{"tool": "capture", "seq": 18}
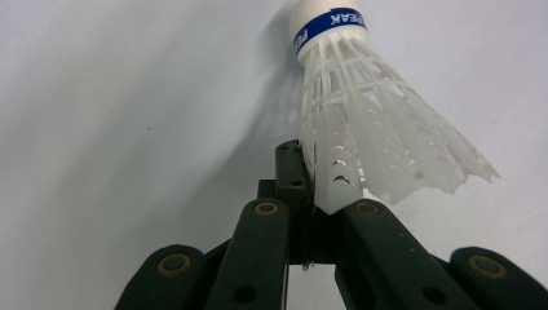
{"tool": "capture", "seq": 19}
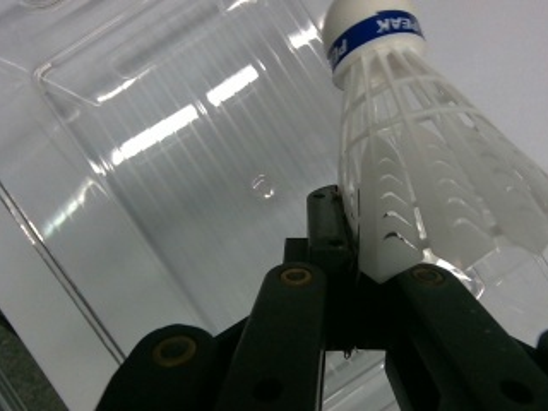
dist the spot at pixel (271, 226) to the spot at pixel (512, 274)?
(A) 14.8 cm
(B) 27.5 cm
(A)
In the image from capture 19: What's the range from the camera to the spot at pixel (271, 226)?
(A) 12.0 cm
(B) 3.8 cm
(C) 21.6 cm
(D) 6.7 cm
(C)
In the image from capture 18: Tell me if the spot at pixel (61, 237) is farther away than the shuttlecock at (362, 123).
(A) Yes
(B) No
(A)
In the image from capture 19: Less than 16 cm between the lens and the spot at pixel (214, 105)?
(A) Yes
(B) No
(B)
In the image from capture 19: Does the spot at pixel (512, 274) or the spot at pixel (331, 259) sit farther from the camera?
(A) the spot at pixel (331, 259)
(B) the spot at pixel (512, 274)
(B)
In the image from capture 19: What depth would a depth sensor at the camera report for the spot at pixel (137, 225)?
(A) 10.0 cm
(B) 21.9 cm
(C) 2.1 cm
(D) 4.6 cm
(B)
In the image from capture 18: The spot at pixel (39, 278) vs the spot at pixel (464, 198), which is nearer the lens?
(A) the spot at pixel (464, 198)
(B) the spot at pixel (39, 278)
(B)
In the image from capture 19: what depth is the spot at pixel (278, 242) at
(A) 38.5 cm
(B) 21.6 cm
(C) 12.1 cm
(B)
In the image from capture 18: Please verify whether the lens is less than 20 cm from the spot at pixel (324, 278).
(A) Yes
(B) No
(A)
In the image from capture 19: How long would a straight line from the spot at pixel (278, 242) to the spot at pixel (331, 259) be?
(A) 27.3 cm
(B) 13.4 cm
(B)
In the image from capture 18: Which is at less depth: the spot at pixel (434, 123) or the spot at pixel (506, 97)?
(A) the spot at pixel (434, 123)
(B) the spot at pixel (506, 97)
(A)
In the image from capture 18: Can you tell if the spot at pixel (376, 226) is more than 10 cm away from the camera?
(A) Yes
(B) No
(B)
